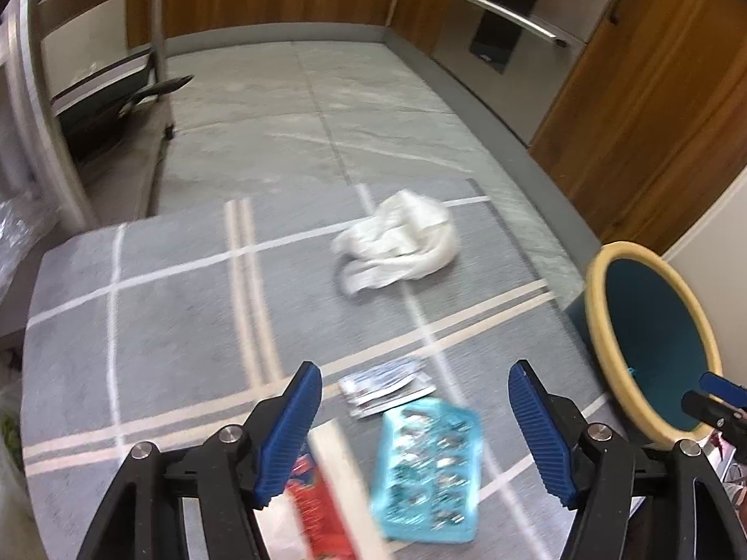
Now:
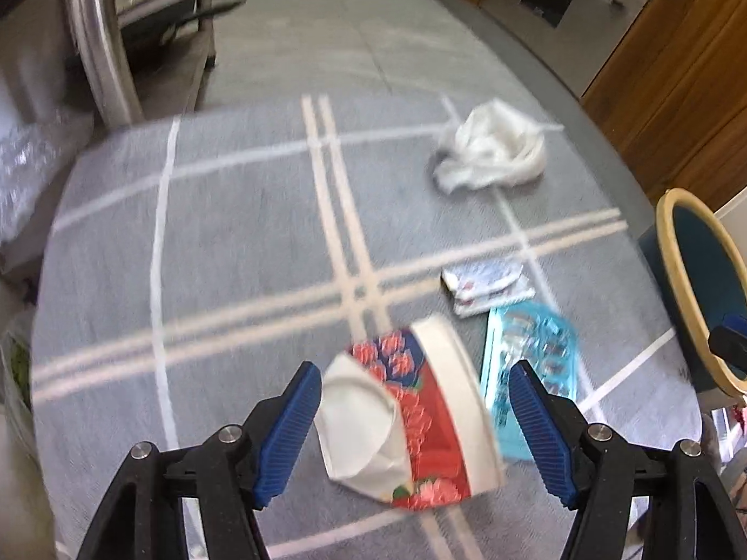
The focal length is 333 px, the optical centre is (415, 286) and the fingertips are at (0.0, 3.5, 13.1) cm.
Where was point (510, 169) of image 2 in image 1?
[414, 264]
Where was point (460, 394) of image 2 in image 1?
[349, 492]
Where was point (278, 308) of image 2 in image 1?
[206, 412]
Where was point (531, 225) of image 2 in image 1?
[438, 317]
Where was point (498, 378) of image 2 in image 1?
[389, 474]
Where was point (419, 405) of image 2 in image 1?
[315, 499]
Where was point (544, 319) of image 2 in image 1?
[443, 414]
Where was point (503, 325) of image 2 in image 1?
[398, 424]
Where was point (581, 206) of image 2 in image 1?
[499, 285]
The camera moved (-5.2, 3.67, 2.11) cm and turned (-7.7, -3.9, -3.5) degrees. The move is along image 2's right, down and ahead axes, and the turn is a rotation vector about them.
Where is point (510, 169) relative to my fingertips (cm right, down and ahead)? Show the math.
Same point in image 1: (414, 264)
Lens distortion: too large to triangulate
Estimated depth: about 22.9 cm
Right of the camera: about 7.0 cm
Down from the camera: about -8.7 cm
From the fingertips = (right, down, depth) - fingertips = (7.0, -8.7, 22.9) - (0.0, 3.5, 13.1) = (7.0, -12.2, 9.8) cm
Would the fingertips close on that exact spot? no
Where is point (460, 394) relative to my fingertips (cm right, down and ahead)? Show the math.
Same point in image 1: (349, 492)
Lens distortion: too large to triangulate
Estimated depth: about 14.4 cm
Right of the camera: about 2.0 cm
Down from the camera: about 4.9 cm
From the fingertips = (right, down, depth) - fingertips = (2.0, 4.9, 14.4) - (0.0, 3.5, 13.1) = (2.0, 1.4, 1.3) cm
Would the fingertips close on that exact spot? maybe
